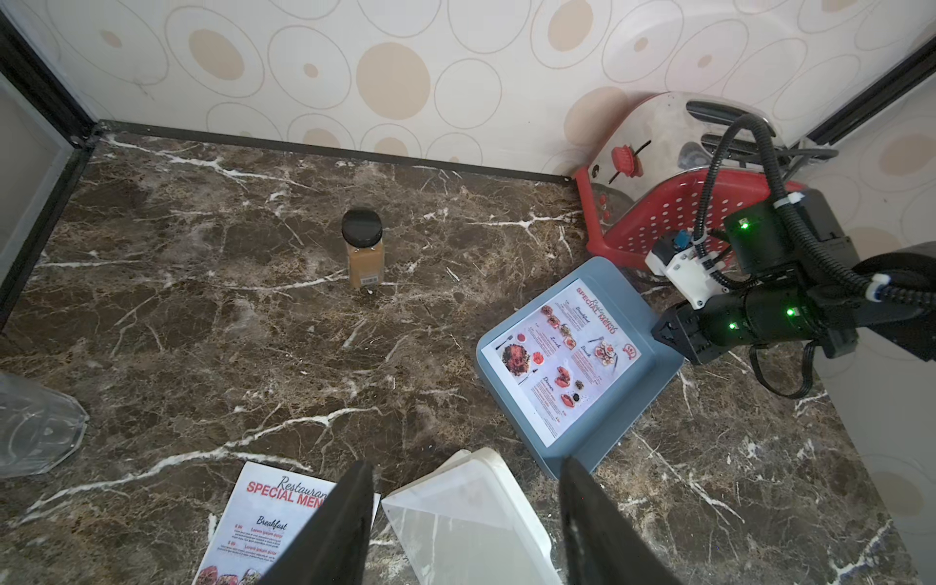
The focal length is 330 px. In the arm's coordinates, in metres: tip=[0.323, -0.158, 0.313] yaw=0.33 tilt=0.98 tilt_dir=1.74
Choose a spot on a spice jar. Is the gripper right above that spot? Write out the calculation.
Spice jar: pixel (362, 252)
Going straight down, the gripper lands at: (396, 480)
Gap right in the image ~ -0.062 m
Gap up in the image ~ 0.207 m
Image right, in the arm's axes = (cos(yaw), sin(yaw)) = (cos(0.33), sin(0.33)) = (0.946, 0.324)
Image up, in the arm's axes = (-sin(yaw), cos(yaw)) = (-0.324, 0.946)
Move = gap right * image right + gap up * image up = -0.062 * (0.946, 0.324) + 0.207 * (-0.324, 0.946) = (-0.126, 0.176) m
New position = tip + move = (0.323, -0.158) + (-0.126, 0.176) = (0.197, 0.018) m
Length of the move = sqrt((-0.126)**2 + 0.176**2) = 0.216 m
Lined up (within 0.02 m)? 0.216 >= 0.02, so no
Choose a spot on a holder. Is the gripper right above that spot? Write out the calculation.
Holder: pixel (471, 517)
Going straight down, the gripper lands at: (396, 480)
Gap right in the image ~ 0.038 m
Gap up in the image ~ -0.021 m
Image right, in the arm's axes = (cos(yaw), sin(yaw)) = (cos(0.33), sin(0.33)) = (0.946, 0.324)
Image up, in the arm's axes = (-sin(yaw), cos(yaw)) = (-0.324, 0.946)
Move = gap right * image right + gap up * image up = 0.038 * (0.946, 0.324) + (-0.021) * (-0.324, 0.946) = (0.043, -0.008) m
New position = tip + move = (0.323, -0.158) + (0.043, -0.008) = (0.366, -0.166) m
Length of the move = sqrt(0.043**2 + (-0.008)**2) = 0.044 m
Lined up (within 0.02 m)? 0.044 >= 0.02, so no
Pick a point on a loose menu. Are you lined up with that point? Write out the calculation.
Loose menu: pixel (273, 517)
Going straight down, the gripper lands at: (396, 480)
Gap right in the image ~ -0.115 m
Gap up in the image ~ -0.030 m
Image right, in the arm's axes = (cos(yaw), sin(yaw)) = (cos(0.33), sin(0.33)) = (0.946, 0.324)
Image up, in the arm's axes = (-sin(yaw), cos(yaw)) = (-0.324, 0.946)
Move = gap right * image right + gap up * image up = -0.115 * (0.946, 0.324) + (-0.030) * (-0.324, 0.946) = (-0.099, -0.066) m
New position = tip + move = (0.323, -0.158) + (-0.099, -0.066) = (0.224, -0.224) m
Length of the move = sqrt((-0.099)**2 + (-0.066)**2) = 0.119 m
Lined up (within 0.02 m)? 0.119 >= 0.02, so no
